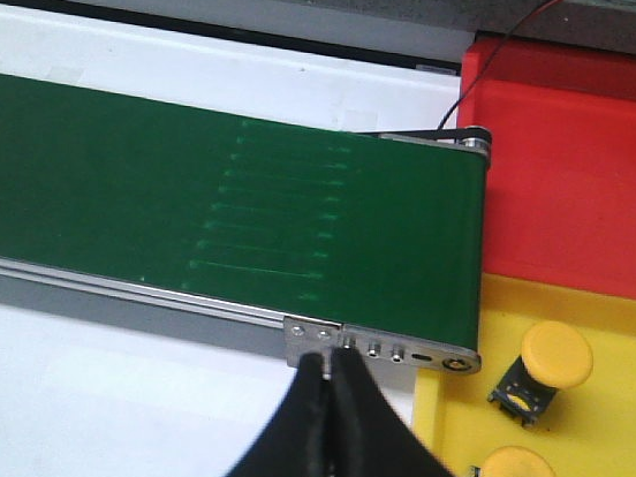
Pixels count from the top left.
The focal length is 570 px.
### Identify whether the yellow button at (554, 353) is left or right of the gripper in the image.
right

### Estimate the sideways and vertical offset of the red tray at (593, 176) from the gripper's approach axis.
right 8.7 in and down 1.8 in

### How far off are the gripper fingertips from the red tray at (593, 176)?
17.2 in

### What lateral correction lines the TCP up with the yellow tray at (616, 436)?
right 7.1 in

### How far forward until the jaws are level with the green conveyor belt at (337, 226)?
9.6 in

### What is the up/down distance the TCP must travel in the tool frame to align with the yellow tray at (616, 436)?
down 6.7 in

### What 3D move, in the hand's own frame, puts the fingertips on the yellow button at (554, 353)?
right 4.7 in, down 3.7 in and forward 6.7 in

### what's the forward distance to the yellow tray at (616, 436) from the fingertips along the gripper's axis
7.8 in

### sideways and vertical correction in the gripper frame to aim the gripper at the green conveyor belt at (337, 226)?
right 0.1 in and down 1.8 in

